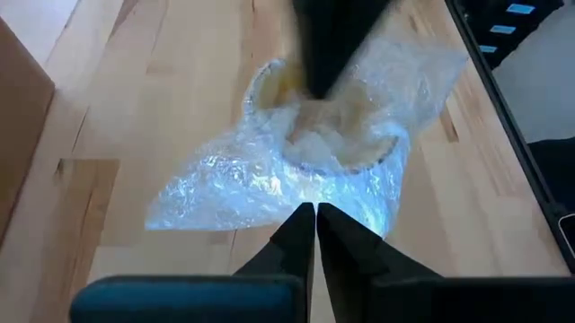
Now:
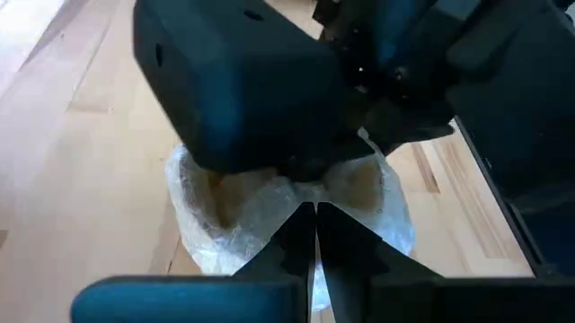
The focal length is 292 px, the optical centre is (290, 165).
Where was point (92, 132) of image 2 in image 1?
[166, 90]
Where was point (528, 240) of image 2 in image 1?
[540, 183]
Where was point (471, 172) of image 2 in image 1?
[491, 125]
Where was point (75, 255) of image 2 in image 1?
[166, 179]
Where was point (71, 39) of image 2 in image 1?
[141, 15]
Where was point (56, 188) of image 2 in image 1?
[146, 132]
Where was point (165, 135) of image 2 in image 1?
[223, 91]
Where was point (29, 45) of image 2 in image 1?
[111, 21]
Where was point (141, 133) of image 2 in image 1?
[204, 90]
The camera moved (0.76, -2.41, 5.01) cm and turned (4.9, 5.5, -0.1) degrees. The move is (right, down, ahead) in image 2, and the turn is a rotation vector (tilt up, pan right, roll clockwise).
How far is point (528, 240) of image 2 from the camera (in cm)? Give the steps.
Same point in image 1: (540, 183)
Lens distortion: small
Without the rotation = (540, 183) rotated by (-4.9, -5.5, 0.1) degrees = (497, 206)
Shift in y = 206 - 240 = -34 px
Pixels from centre = 206 - 165 = 41 px
Depth = (focal length * move down - pixels from centre * move ahead) / shift = (292 * (-2.41) - 41 * 5.01) / (-34) = (-703.72 - 205.41) / (-34) = -909.13 / (-34) = 26.7 cm
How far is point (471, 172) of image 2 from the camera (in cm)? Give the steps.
Same point in image 1: (491, 125)
Lens distortion: small
Without the rotation = (491, 125) rotated by (-4.9, -5.5, 0.1) degrees = (451, 152)
Shift in x = 451 - 471 = -20 px
Pixels from centre = 451 - 290 = 161 px
Depth = (focal length * move right - pixels from centre * move ahead) / shift = (292 * 0.76 - 161 * 5.01) / (-20) = (221.92 - 806.61) / (-20) = -584.69 / (-20) = 29.2 cm
